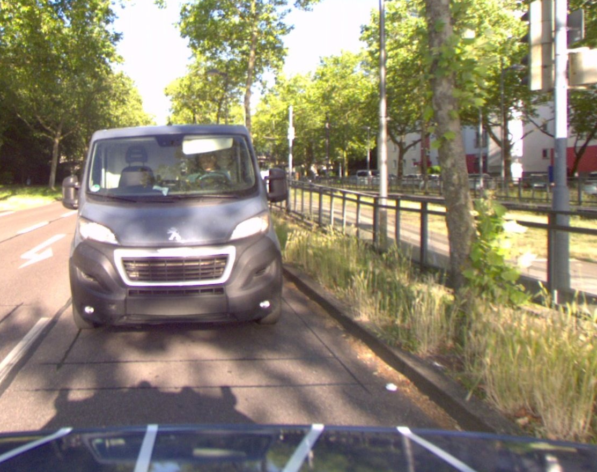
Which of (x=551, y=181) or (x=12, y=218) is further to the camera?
(x=12, y=218)

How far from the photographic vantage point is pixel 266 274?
14.6 ft

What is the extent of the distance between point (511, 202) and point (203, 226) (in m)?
20.9

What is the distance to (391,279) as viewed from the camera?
279 inches

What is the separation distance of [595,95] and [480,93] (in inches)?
92.6

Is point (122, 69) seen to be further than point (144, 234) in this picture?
Yes

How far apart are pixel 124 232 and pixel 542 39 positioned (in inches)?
213

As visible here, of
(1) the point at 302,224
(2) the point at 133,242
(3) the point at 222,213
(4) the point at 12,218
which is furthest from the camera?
(4) the point at 12,218

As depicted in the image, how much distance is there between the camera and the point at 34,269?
821 cm

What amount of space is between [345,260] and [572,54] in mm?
4040

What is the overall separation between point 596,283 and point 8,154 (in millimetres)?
52294

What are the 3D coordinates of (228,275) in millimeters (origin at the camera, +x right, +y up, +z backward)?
(-632, -331, -4108)

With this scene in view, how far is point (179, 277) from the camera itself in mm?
4018

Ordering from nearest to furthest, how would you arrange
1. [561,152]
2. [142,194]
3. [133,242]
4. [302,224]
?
1. [133,242]
2. [142,194]
3. [561,152]
4. [302,224]

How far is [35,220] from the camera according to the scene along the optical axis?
17.3m

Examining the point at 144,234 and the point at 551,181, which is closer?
the point at 144,234

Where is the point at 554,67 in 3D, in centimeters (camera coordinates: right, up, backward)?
(276, 199, -660)

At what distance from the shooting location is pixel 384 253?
331 inches

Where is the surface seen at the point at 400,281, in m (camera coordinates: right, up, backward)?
(1.14, -0.56, -7.10)

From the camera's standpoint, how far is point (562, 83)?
645cm

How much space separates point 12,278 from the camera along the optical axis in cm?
749

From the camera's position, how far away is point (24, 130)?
54.9 metres

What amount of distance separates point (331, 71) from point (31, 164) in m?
33.8
